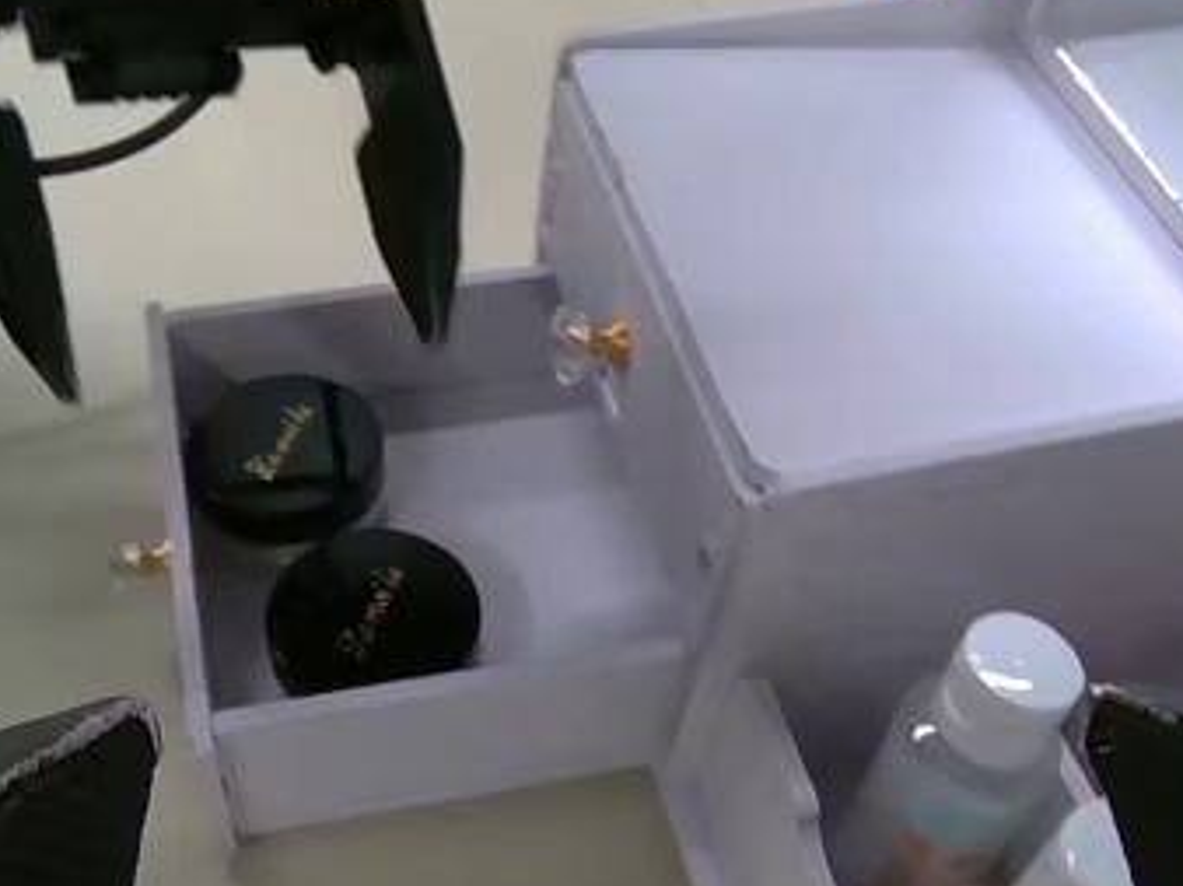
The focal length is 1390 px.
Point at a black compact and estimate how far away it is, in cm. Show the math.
Location: (372, 607)
Opposite edges: (268, 623), (479, 588)
Size in the image = sqrt((479 - 268)^2 + (623 - 588)^2) = 214 px
Actual size: about 5.1 cm
Distance = focal length * actual size / size in the image = 1390 * 5.1 / 214 = 33.1 cm
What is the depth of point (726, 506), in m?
0.274
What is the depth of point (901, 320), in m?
0.297
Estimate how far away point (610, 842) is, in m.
0.346
